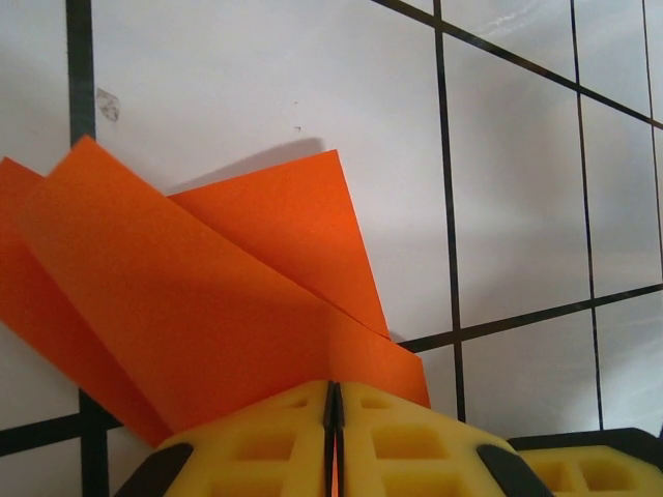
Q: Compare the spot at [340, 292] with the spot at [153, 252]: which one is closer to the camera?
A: the spot at [153, 252]
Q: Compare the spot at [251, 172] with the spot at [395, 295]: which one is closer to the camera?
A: the spot at [251, 172]
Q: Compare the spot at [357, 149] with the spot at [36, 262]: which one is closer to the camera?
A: the spot at [36, 262]
